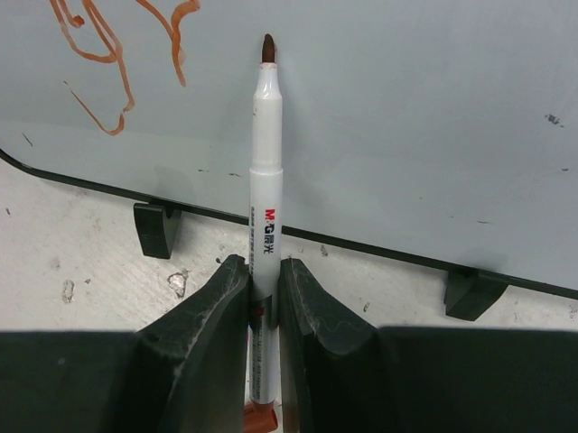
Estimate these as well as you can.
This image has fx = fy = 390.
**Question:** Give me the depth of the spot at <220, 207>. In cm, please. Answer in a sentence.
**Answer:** The z-distance from the camera to the spot at <220, 207> is 17.0 centimeters.

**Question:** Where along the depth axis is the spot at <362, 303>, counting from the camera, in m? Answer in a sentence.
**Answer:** The spot at <362, 303> is at a depth of 0.190 meters.

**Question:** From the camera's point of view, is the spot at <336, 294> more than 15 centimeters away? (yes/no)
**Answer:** yes

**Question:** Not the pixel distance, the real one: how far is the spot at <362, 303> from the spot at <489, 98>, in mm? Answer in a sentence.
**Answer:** The vector from the spot at <362, 303> to the spot at <489, 98> has a length of 115 millimeters.

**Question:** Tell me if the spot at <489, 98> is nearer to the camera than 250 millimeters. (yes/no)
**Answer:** yes

